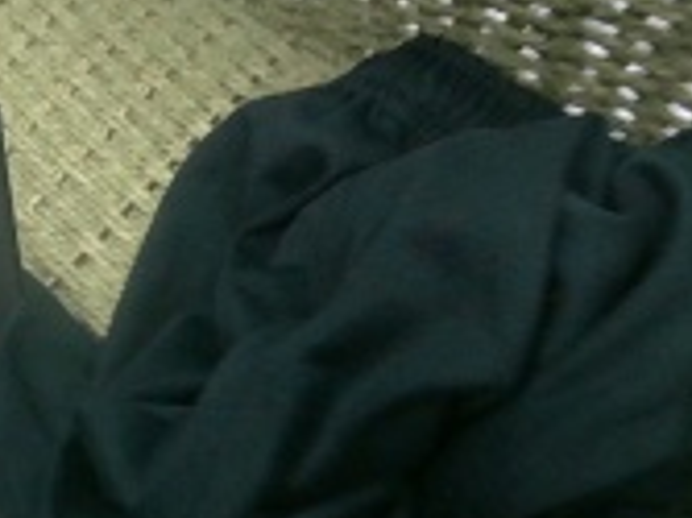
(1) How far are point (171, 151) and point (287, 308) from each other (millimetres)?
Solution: About 100 mm, straight-line.
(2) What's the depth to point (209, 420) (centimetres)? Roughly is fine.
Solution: Approximately 15 cm.
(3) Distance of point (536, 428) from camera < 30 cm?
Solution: yes
